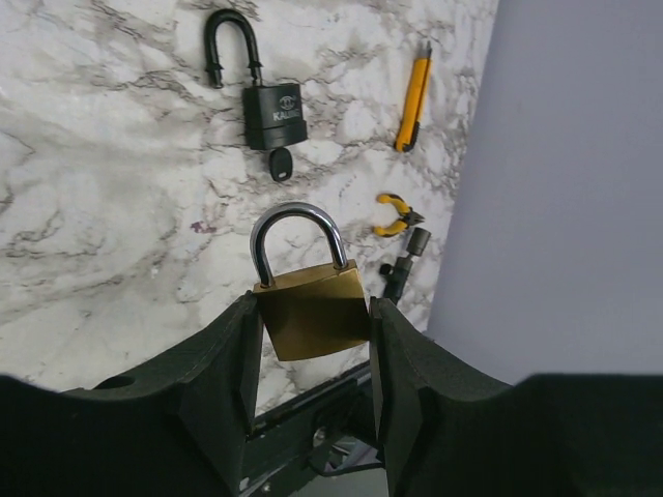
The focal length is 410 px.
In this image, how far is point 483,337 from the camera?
2.630ft

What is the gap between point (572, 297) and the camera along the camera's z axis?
0.712m

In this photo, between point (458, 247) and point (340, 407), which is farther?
point (458, 247)

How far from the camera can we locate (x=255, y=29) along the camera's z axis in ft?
1.039

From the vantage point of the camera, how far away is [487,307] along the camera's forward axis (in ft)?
2.604

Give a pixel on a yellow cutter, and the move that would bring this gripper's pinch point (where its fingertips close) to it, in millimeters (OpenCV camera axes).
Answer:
[412, 104], offset (109, -216, 384)

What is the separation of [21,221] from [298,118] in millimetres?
211

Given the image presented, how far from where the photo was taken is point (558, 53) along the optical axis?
70.7 cm

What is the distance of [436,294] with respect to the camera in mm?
849

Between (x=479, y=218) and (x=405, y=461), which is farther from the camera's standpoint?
(x=479, y=218)

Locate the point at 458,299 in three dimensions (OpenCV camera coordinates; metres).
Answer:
(0.251, 0.094, 0.825)

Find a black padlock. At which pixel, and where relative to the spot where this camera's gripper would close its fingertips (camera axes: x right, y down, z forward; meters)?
[271, 112], offset (-0.043, -0.130, 0.169)

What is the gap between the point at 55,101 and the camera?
0.726ft

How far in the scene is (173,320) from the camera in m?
0.320

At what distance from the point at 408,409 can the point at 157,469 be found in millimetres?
46

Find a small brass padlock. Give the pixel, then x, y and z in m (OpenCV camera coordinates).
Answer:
(311, 305), at (-0.008, 0.018, 0.142)

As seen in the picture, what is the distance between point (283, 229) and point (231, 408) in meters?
0.305

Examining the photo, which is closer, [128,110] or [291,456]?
[128,110]

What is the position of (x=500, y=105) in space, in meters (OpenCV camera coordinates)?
(0.314, -0.281, 0.763)

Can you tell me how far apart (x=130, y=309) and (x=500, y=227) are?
26.66 inches
